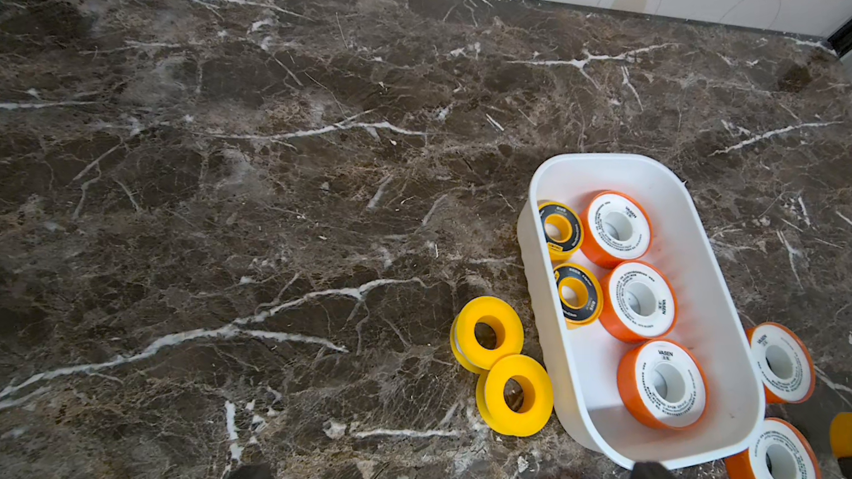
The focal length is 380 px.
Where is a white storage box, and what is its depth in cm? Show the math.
Position in the image: (730, 370)
Opposite edges: (601, 154), (675, 467)
Apparent span = √((675 - 601)² + (467 - 154)²) = 322 px
True span ≈ 24.7 cm
Distance = focal length · true span / apparent span = 380 · 24.7 / 322 = 29.1 cm
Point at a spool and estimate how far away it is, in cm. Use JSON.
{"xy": [774, 472], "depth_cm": 33.6}
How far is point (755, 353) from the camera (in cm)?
35.8
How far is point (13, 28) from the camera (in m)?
0.346
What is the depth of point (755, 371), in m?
0.299
